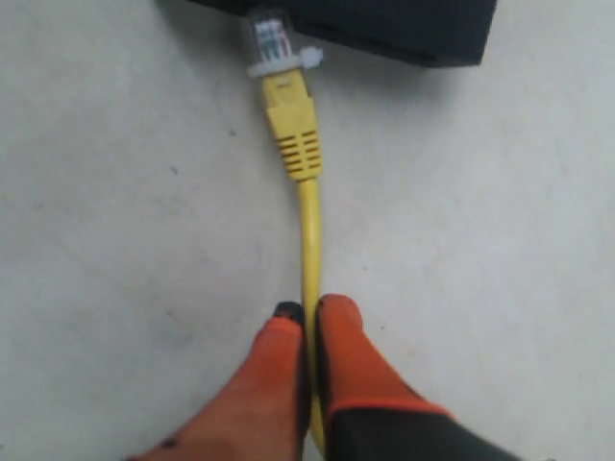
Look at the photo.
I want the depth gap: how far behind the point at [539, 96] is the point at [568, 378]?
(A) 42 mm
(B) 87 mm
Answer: A
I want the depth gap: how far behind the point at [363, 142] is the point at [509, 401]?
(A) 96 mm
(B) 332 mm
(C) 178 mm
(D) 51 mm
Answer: D
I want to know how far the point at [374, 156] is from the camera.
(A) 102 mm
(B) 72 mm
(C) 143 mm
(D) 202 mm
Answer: C
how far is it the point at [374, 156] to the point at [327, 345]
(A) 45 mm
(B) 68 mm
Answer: B
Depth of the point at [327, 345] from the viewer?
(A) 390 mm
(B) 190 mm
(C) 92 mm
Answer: C
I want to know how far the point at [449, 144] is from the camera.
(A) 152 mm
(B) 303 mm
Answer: A
